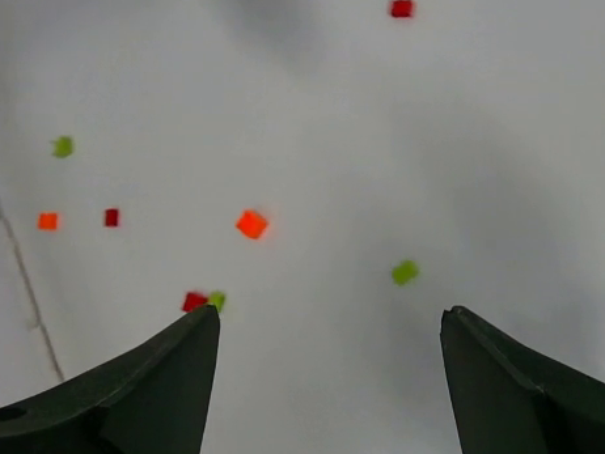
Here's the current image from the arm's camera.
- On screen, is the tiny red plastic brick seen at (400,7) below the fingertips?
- no
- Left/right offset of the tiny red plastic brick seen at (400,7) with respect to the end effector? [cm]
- 5.0 centimeters right
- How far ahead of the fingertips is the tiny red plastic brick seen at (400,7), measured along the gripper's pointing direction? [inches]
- approx. 11.4 inches
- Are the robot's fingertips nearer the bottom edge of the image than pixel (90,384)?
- no
